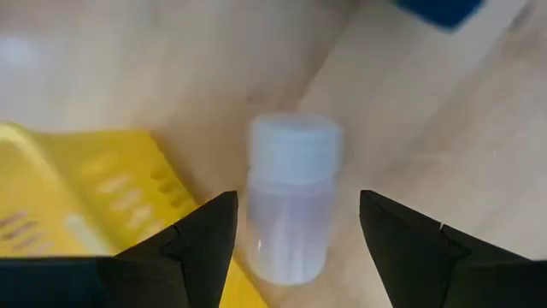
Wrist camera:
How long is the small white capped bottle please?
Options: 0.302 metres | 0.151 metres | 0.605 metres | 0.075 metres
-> 0.075 metres
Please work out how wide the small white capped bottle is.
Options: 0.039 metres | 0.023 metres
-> 0.039 metres
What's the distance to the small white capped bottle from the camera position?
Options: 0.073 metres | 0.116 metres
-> 0.116 metres
